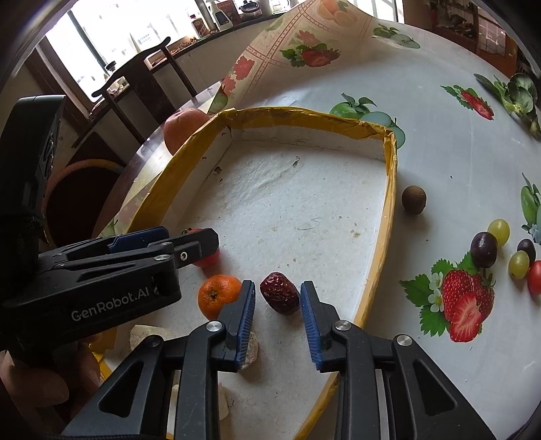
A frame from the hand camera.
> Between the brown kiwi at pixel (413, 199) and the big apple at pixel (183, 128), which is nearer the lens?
brown kiwi
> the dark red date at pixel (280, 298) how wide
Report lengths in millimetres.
20
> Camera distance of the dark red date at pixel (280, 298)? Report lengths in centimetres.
12.5
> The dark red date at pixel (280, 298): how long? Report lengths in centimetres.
3.0
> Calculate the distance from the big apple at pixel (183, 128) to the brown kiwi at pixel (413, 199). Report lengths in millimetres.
253
